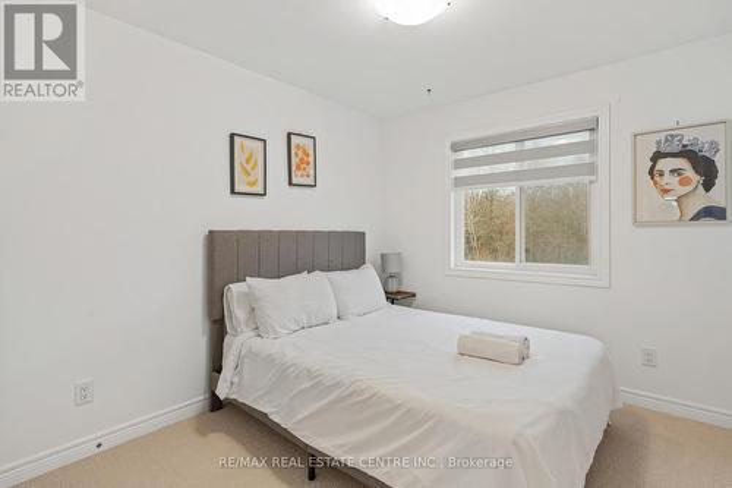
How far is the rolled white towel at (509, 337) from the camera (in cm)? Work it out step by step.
Endpoints: (474, 331), (529, 357)
Physical size ≈ 32.1 cm
Size in the image = √((529 - 474)² + (357 - 331)²) = 61 px
Focal length ≈ 380 px
Depth = focal length · physical size / size in the image = 380 · 32.1 / 61 = 200.0 cm
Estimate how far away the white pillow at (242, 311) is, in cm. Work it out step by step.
Endpoints: (233, 282), (242, 334)
Physical size ≈ 34.7 cm
Size in the image = √((242 - 233)² + (334 - 282)²) = 53 px
Depth = focal length · physical size / size in the image = 380 · 34.7 / 53 = 248.8 cm
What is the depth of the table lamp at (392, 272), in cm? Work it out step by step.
Endpoints: (391, 252), (391, 292)
Physical size ≈ 38.9 cm
Size in the image = 292 - 252 = 40 px
Depth = focal length · physical size / size in the image = 380 · 38.9 / 40 = 369.6 cm
